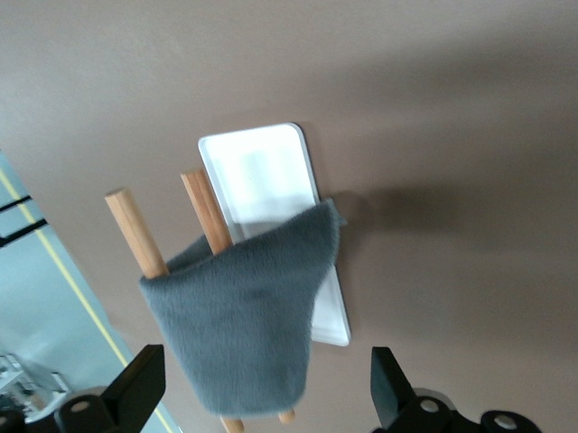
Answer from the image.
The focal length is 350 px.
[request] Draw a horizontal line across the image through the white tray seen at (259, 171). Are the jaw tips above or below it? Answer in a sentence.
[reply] The jaw tips appear below the white tray seen at (259, 171) in the image.
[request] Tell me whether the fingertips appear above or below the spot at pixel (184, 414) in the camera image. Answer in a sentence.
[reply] In the camera image, the fingertips are above the spot at pixel (184, 414).
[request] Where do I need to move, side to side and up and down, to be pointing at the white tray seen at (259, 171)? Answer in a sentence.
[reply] Before approaching the white tray, the arm must first move 0.019 meters to the left and 0.092 meters up.
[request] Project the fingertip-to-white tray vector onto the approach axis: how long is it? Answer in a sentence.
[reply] The white tray lies ahead of the gripper tips, along the gripper axis, by 0.156 meters.
